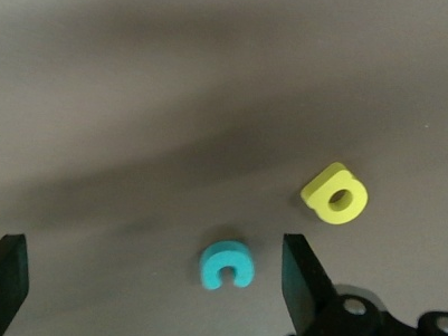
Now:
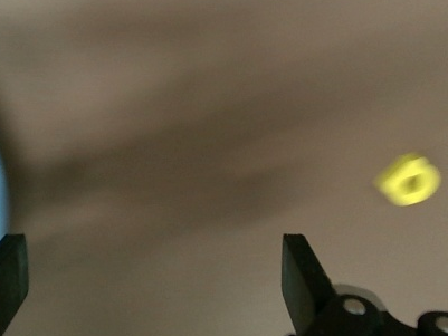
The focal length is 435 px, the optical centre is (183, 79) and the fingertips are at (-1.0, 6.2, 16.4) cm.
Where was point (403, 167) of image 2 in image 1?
[331, 179]
